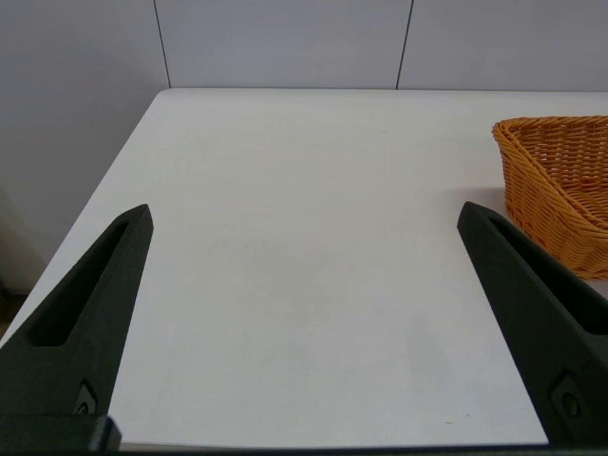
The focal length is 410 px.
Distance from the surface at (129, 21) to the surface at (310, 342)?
approx 58.7 cm
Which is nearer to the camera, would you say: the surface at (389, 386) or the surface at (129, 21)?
The closer one is the surface at (389, 386).
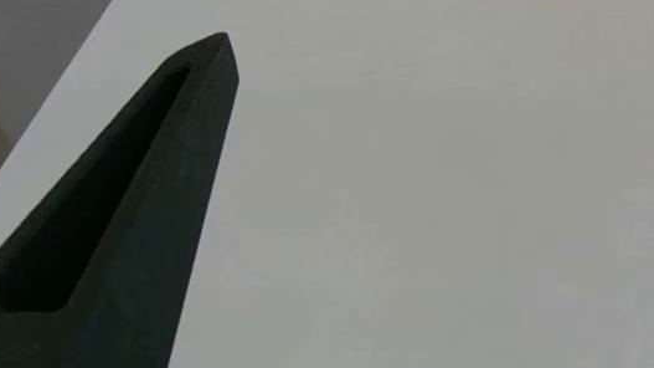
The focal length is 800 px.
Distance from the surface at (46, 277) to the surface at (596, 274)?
approx 29.3 cm
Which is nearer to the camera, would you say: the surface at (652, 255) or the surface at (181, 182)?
The closer one is the surface at (181, 182).
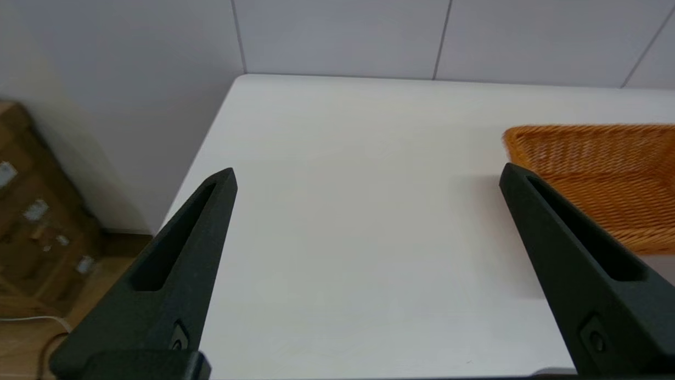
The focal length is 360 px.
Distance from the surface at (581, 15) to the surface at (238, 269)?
approx 73.7 cm
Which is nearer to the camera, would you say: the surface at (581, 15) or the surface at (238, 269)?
The closer one is the surface at (238, 269).
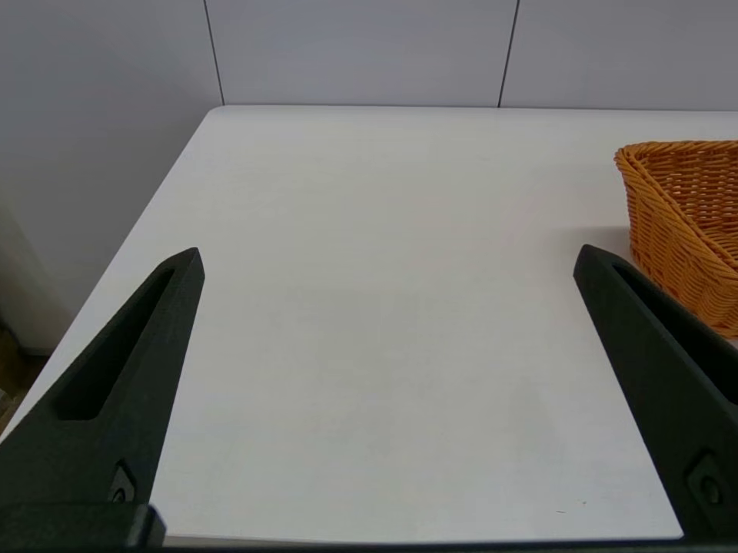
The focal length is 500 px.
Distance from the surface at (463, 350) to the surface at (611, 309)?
approx 27.7 cm
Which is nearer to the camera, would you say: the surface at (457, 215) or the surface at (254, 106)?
The closer one is the surface at (457, 215).
